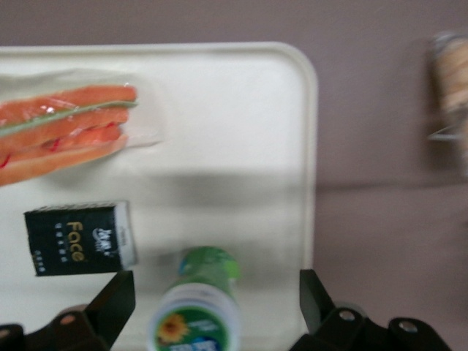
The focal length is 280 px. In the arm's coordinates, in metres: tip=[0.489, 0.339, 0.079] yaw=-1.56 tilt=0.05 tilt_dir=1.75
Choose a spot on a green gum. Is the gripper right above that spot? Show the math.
Green gum: pixel (198, 311)
Spot straight below the gripper: (230, 225)
Error right in the picture ≈ -0.013 m
Error up in the picture ≈ -0.024 m
Picture right, in the arm's axes = (cos(yaw), sin(yaw)) = (cos(-1.56), sin(-1.56)) = (0.011, -1.000)
Picture up, in the arm's axes = (-sin(yaw), cos(yaw)) = (1.000, 0.011)
Move = error right · picture right + error up · picture up = -0.013 · (0.011, -1.000) + (-0.024) · (1.000, 0.011) = (-0.024, 0.013) m
New position = tip + move = (0.489, 0.339) + (-0.024, 0.013) = (0.465, 0.352) m
Length of the move = √((-0.024)² + 0.013²) = 0.027 m
Lined up (within 0.02 m)? 0.027 ≥ 0.02, so no
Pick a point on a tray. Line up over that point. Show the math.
Tray: pixel (220, 110)
Spot straight below the gripper: (230, 225)
Error right in the picture ≈ -0.006 m
Error up in the picture ≈ 0.095 m
Picture right, in the arm's axes = (cos(yaw), sin(yaw)) = (cos(-1.56), sin(-1.56)) = (0.011, -1.000)
Picture up, in the arm's axes = (-sin(yaw), cos(yaw)) = (1.000, 0.011)
Move = error right · picture right + error up · picture up = -0.006 · (0.011, -1.000) + 0.095 · (1.000, 0.011) = (0.095, 0.007) m
New position = tip + move = (0.489, 0.339) + (0.095, 0.007) = (0.584, 0.346) m
Length of the move = √(0.095² + 0.007²) = 0.095 m
Lined up before moving (within 0.02 m)? 0.095 ≥ 0.02, so no
